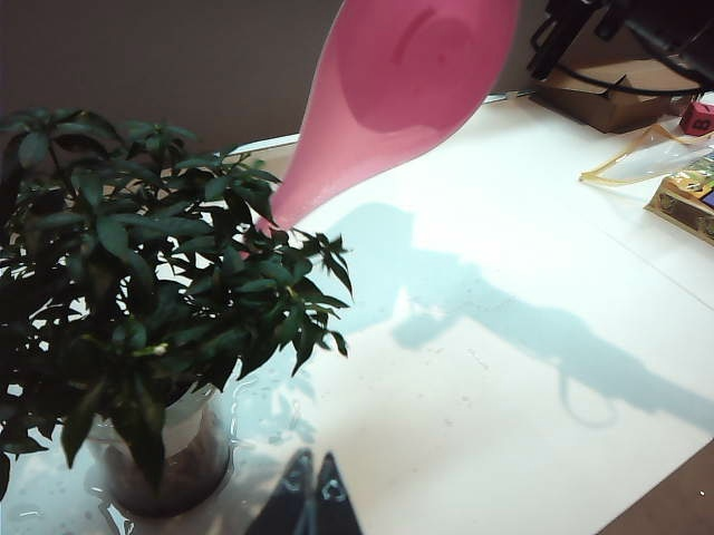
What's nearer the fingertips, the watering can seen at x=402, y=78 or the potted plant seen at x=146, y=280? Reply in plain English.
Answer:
Out of the watering can seen at x=402, y=78 and the potted plant seen at x=146, y=280, the TCP is closer to the potted plant.
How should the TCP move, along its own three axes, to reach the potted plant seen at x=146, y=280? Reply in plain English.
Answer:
The hand-frame displacement from the fingertips to the potted plant seen at x=146, y=280 is 81 mm left, 24 mm down and 112 mm forward.
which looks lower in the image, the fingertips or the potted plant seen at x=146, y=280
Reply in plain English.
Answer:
In the image, the fingertips appear lower than the potted plant seen at x=146, y=280.
